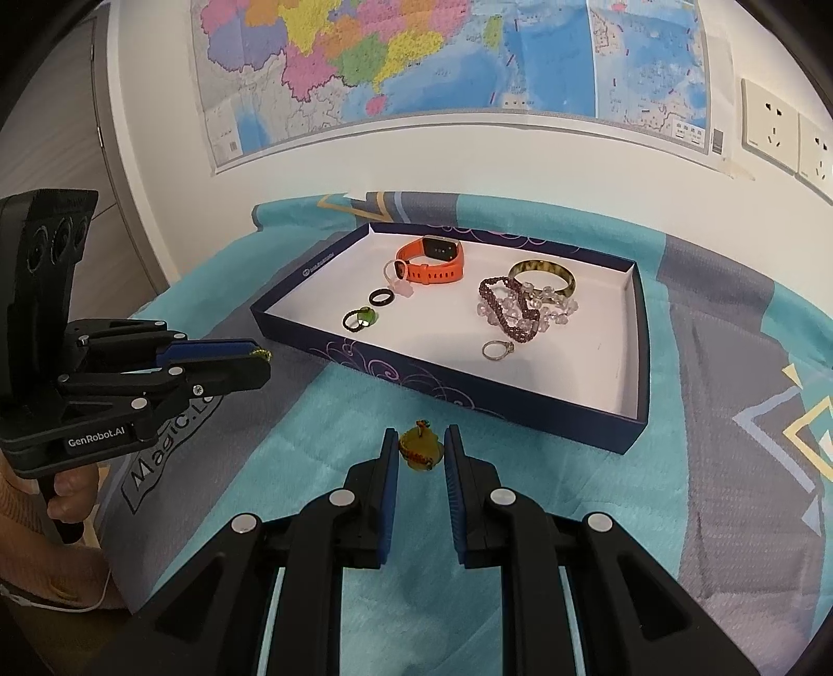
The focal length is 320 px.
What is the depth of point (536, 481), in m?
0.148
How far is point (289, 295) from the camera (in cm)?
28.0
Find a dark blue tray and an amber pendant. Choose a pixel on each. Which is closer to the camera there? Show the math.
Dark blue tray: at (468, 391), depth ≈ 17.4 cm
Amber pendant: at (418, 447), depth ≈ 11.9 cm
Comparison: 11.9 < 17.4
Answer: amber pendant
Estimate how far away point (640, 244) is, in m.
0.272
